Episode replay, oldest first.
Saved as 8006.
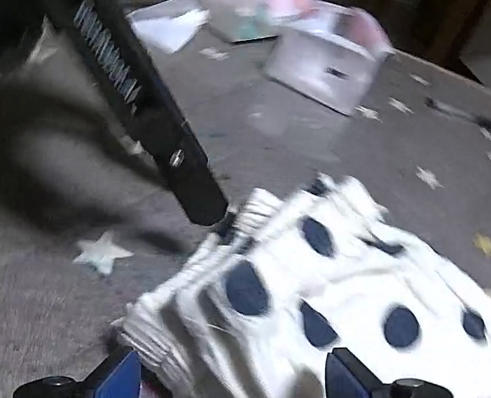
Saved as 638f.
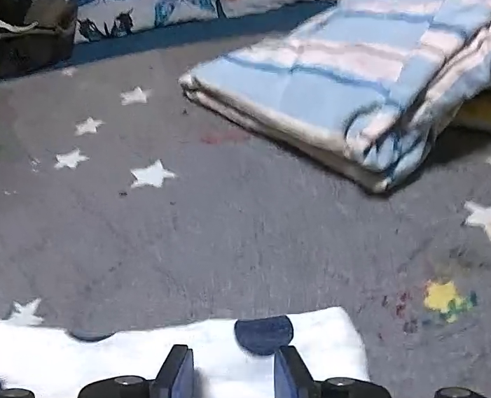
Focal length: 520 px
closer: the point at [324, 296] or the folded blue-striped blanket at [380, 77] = the point at [324, 296]
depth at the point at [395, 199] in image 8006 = 35.7 cm
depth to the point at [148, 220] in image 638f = 27.6 cm
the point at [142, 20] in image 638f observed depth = 157.1 cm
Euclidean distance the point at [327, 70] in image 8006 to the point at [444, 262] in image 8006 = 22.9 cm
